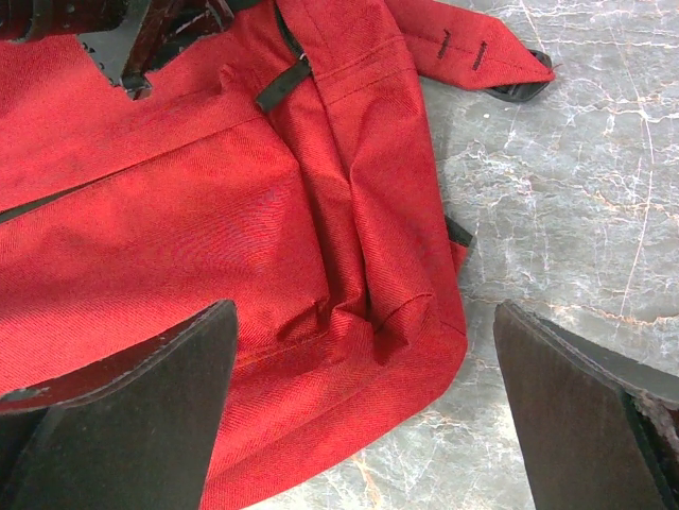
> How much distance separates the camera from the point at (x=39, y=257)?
approximately 29.6 cm
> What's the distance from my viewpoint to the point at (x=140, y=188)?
approximately 28.4 cm
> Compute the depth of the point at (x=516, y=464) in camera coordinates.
approximately 24.2 cm
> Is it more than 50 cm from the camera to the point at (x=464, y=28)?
no
